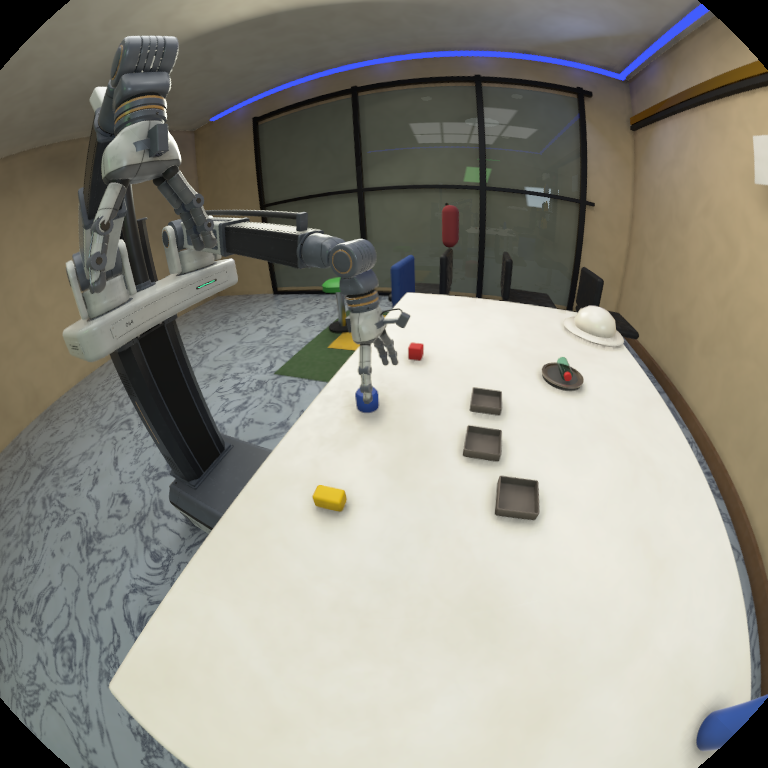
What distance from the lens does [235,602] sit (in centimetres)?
30.8

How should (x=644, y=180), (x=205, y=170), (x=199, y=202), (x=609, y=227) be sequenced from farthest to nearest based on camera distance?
1. (x=205, y=170)
2. (x=609, y=227)
3. (x=644, y=180)
4. (x=199, y=202)

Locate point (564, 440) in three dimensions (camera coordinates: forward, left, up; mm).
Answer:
(545, -382, -119)

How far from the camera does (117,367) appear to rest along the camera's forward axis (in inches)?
29.93

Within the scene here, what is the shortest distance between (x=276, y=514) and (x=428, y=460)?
0.288m

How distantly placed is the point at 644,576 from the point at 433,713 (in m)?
0.368

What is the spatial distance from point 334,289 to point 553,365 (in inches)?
87.05

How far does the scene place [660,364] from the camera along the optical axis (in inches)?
76.74

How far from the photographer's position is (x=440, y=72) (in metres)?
2.066

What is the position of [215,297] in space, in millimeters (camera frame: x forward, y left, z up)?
(4857, 3176, 1630)

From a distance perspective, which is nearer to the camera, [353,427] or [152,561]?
[353,427]

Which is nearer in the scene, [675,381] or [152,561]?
[152,561]

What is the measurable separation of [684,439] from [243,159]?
17.780 ft

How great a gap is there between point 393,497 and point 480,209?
11.331 ft

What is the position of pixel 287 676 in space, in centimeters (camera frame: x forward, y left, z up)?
(22.7, 11.9, -35.9)

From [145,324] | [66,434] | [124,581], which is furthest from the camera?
[66,434]

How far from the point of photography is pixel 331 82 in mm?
2409

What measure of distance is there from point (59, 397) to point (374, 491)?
179.22 inches

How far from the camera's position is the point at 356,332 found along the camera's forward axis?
0.527m

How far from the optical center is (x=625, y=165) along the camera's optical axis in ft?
6.452

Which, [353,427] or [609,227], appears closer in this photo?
[353,427]

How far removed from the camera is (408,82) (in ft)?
7.203

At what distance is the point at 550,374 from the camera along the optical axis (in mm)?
737
